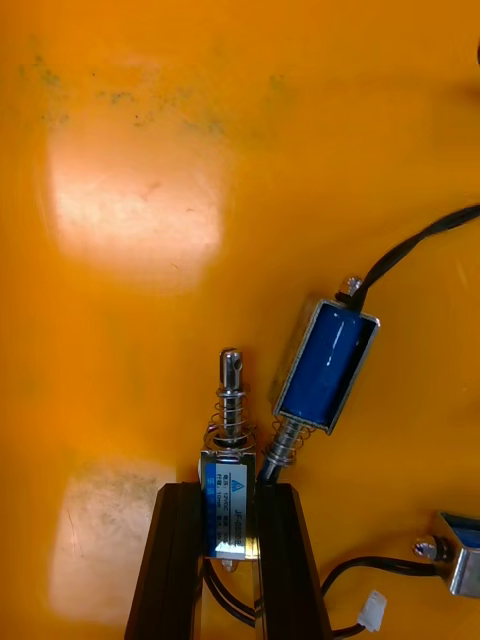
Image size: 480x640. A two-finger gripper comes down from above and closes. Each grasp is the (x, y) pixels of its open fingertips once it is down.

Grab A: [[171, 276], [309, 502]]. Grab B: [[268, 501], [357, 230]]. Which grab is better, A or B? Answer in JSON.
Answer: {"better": "B", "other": "slips"}

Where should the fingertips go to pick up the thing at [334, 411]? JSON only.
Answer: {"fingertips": [[238, 348], [379, 396]]}

